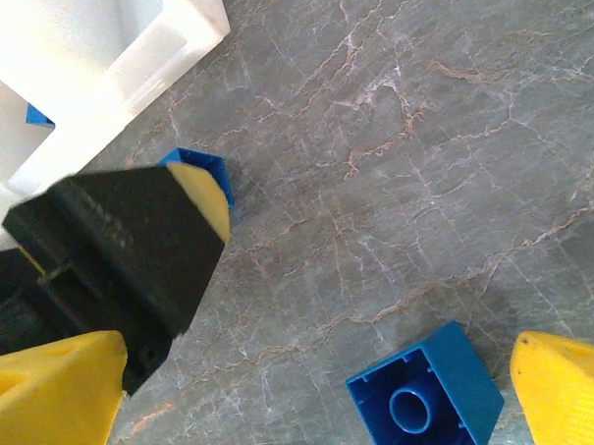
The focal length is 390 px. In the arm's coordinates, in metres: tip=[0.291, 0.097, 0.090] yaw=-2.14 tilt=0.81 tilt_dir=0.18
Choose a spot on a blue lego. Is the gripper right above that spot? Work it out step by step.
Blue lego: pixel (430, 395)
Spot straight below the gripper: (429, 309)
Offset right in the image ≈ 0.013 m
Offset up in the image ≈ -0.019 m
Image right, in the arm's axes = (cos(yaw), sin(yaw)) = (cos(-2.14), sin(-2.14)) = (-0.539, -0.842)
Image up, in the arm's axes = (-sin(yaw), cos(yaw)) = (0.842, -0.539)
Move = offset right × image right + offset up × image up = 0.013 × (-0.539, -0.842) + (-0.019) × (0.842, -0.539) = (-0.023, -0.001) m
New position = tip + move = (0.291, 0.097) + (-0.023, -0.001) = (0.268, 0.096) m
Length of the move = √((-0.023)² + (-0.001)²) = 0.023 m
Lined up (within 0.02 m)? 0.023 ≥ 0.02, so no
